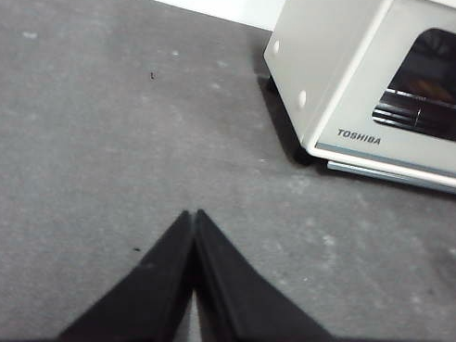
Q1. how far r the fingers from the cream-white toaster oven at 373,55
(Unit: centimetres) Just the number.
A1. 26

